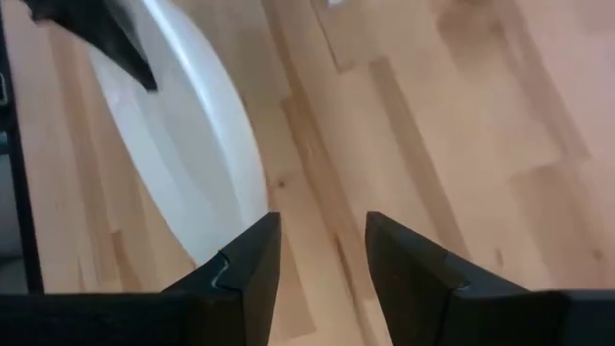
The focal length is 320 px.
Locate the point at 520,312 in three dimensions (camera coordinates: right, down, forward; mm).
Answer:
(28, 18, 43)

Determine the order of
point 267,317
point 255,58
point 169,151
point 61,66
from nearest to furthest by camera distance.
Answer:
1. point 267,317
2. point 169,151
3. point 255,58
4. point 61,66

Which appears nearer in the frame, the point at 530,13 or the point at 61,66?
the point at 530,13

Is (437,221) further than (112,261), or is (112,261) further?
(112,261)

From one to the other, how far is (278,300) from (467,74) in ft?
0.775

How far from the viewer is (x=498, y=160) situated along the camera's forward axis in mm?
238

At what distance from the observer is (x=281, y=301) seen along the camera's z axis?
266mm

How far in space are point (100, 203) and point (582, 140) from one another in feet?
1.376

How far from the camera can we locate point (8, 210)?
0.357 metres

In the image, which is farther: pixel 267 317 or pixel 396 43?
pixel 396 43

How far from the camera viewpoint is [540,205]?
228mm

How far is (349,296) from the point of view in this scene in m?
0.254

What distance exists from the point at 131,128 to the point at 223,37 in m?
0.133

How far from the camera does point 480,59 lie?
0.816ft

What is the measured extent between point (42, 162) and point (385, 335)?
0.390 m

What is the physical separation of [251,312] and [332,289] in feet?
0.672

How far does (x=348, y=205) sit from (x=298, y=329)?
0.355ft

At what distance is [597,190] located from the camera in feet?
0.725

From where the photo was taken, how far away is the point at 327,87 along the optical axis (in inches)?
10.89

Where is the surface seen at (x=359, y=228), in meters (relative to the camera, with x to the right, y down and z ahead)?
(0.041, 0.044, 0.257)

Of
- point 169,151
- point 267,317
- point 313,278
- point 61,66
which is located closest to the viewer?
point 267,317

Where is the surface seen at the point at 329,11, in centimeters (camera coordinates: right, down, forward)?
(2.0, -14.4, 28.4)

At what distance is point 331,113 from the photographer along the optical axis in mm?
273
